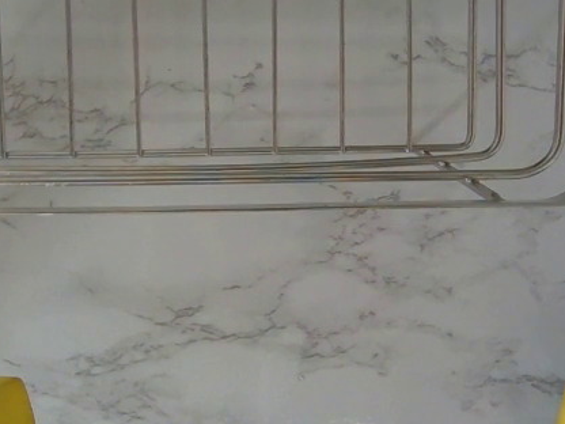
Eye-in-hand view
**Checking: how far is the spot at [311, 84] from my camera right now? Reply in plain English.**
Roughly 260 millimeters.

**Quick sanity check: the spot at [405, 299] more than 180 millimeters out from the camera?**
Yep.

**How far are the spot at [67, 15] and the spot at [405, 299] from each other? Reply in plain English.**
Somewhere around 217 millimeters.

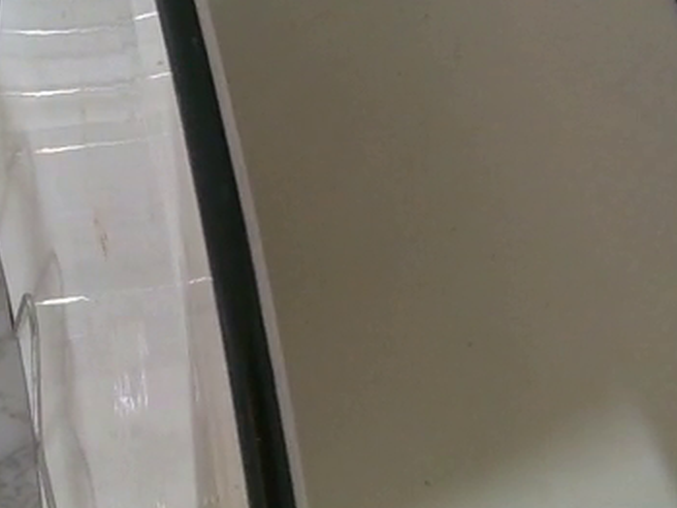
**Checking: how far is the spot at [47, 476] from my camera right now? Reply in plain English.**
Roughly 266 millimeters.

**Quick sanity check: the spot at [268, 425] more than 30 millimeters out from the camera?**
Yep.

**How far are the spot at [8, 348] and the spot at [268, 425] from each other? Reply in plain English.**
Somewhere around 245 millimeters.

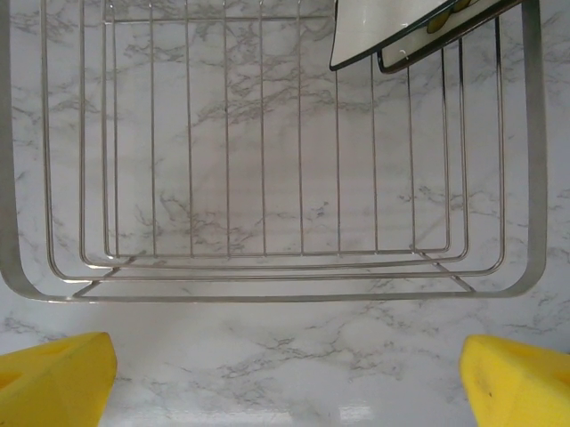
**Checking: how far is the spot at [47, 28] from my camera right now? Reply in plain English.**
Roughly 314 millimeters.

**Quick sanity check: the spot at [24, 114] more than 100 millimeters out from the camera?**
Yep.

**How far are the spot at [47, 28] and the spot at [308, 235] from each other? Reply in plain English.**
Somewhere around 301 millimeters.

